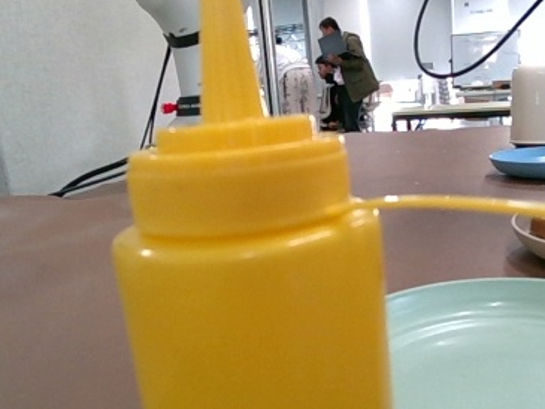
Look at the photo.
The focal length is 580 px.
**Is point 489,221 further away from the camera than point 111,323? True or false?**
true

**Work out whether point 39,176 or point 284,282 is the more distant one. Answer in a sentence.**
Point 39,176 is further.

**distance from camera to point 136,205? Tell me briefly.**
Roughly 9.7 cm from the viewpoint.

**Estimate, in the real 3D scene, the distance from point 111,323 to point 489,221. Answer in a sentence.**
It's about 38.8 cm.

**What's the distance from my viewpoint to point 448,169? Tell me briefly.**
About 94.3 cm.

**How far back from the lens is point 73,356? Answer in a sentence.**
I'd estimate 37.9 cm.

